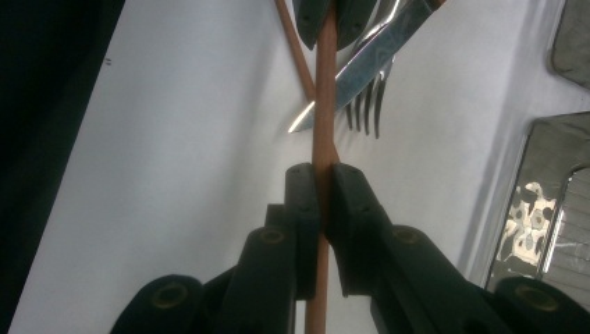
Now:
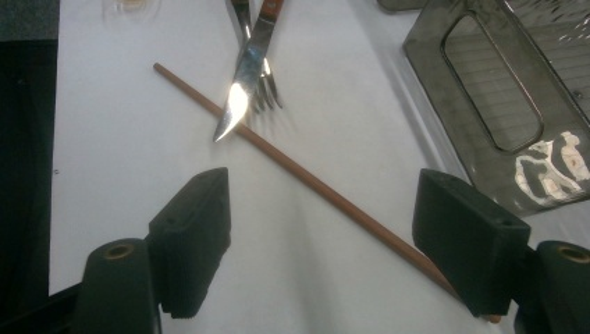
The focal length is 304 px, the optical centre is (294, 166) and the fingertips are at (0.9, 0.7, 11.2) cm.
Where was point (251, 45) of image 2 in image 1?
[392, 28]
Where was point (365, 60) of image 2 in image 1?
[486, 115]
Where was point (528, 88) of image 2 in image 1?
out of view
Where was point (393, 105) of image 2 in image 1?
[475, 180]
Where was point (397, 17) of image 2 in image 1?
[554, 82]
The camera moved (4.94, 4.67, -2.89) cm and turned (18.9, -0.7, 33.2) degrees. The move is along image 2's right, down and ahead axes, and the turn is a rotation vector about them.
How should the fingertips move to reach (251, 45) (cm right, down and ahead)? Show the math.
In image 1: (392, 28)
Lens distortion: small
With the camera's turn undone = (392, 28) rotated by (-18.9, 0.7, -33.2) degrees = (330, 104)
Disparity in x = 330 - 251 = 79 px
Pixels from centre = 330 - 294 = 36 px
Depth = (focal length * move right - pixels from centre * move ahead) / disparity = (304 * 4.94 - 36 * (-2.89)) / 79 = (1501.76 - (-104.04)) / 79 = 1605.8 / 79 = 20.3 cm
Right of the camera = (x - centre x) * depth / focal length = (251 - 294) * 20.3 / 304 = -2.9 cm
Down from the camera = (y - centre y) * depth / focal length = (45 - 166) * 20.3 / 304 = -8.1 cm
From the fingertips = (right, down, depth) - fingertips = (-2.9, -8.1, 20.3) - (0.9, 0.7, 11.2) = (-3.8, -8.8, 9.1) cm
Is that point where the fingertips would close? no
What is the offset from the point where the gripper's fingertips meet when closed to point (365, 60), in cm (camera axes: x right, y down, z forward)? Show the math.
In image 1: (486, 115)
Lens distortion: small
With the camera's turn undone = (486, 115) rotated by (-18.9, 0.7, -33.2) degrees = (451, 117)
Disparity in x = 451 - 365 = 86 px
Pixels from centre = 451 - 294 = 157 px
Depth = (focal length * move right - pixels from centre * move ahead) / disparity = (304 * 4.94 - 157 * (-2.89)) / 86 = (1501.76 - (-453.73)) / 86 = 1955.49 / 86 = 22.7 cm
Right of the camera = (x - centre x) * depth / focal length = (365 - 294) * 22.7 / 304 = 5.3 cm
Down from the camera = (y - centre y) * depth / focal length = (60 - 166) * 22.7 / 304 = -7.9 cm
From the fingertips = (right, down, depth) - fingertips = (5.3, -7.9, 22.7) - (0.9, 0.7, 11.2) = (4.4, -8.6, 11.5) cm
Is that point where the fingertips would close? no
